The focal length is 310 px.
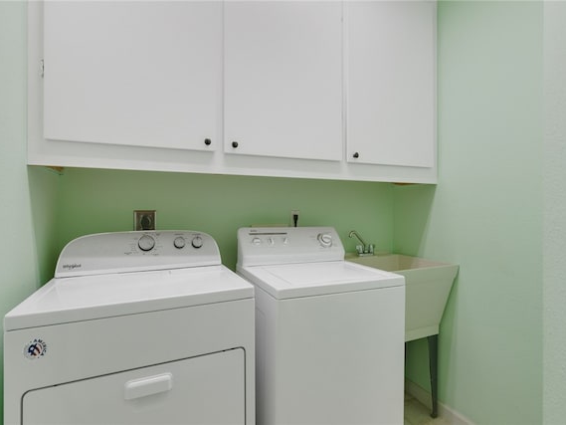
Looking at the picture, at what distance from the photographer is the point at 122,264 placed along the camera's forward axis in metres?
1.36

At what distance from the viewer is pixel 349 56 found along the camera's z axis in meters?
1.62

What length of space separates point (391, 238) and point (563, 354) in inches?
62.6

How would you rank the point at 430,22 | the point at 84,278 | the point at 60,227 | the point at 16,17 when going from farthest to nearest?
the point at 430,22
the point at 60,227
the point at 84,278
the point at 16,17

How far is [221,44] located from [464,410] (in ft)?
7.60

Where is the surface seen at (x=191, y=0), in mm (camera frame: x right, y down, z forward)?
(-388, -902, 1313)

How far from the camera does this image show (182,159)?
1.32 meters

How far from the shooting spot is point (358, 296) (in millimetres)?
1210

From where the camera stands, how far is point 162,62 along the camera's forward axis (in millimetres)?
1271

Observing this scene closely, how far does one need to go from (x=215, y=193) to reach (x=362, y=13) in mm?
1284

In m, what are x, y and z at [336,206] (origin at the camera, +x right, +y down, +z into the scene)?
(0.37, -0.04, 2.11)

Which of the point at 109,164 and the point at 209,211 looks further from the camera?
the point at 209,211

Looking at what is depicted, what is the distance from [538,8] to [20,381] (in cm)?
236

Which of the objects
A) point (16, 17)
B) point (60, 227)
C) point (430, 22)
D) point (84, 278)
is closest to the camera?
point (16, 17)

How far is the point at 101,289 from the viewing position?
1.09 m

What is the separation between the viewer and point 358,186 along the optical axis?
217cm

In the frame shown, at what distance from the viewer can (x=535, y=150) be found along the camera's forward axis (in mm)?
1395

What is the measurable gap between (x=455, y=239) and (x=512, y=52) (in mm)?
1008

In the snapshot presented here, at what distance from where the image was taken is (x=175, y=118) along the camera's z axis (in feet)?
4.25

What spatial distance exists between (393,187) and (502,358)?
1.24 meters

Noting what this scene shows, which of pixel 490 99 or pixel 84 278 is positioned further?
pixel 490 99

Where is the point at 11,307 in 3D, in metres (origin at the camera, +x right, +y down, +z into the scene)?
(-0.88, 0.31, 1.02)
